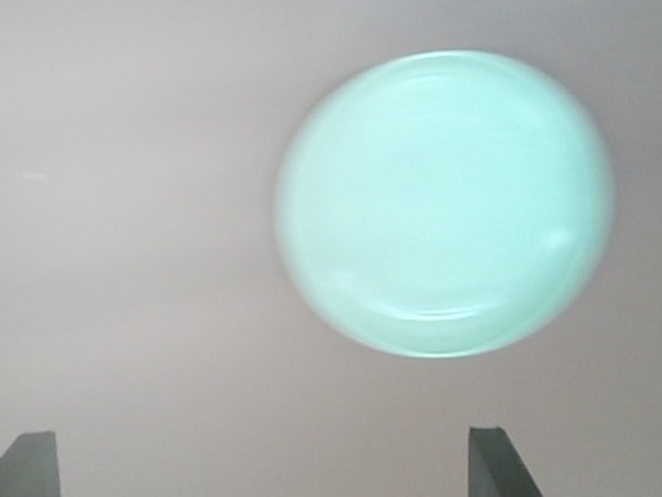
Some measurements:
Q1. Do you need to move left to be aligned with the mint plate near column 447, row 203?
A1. No.

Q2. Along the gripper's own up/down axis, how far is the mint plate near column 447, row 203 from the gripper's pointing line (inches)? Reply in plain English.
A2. 0.7 in up relative to the gripper axis.

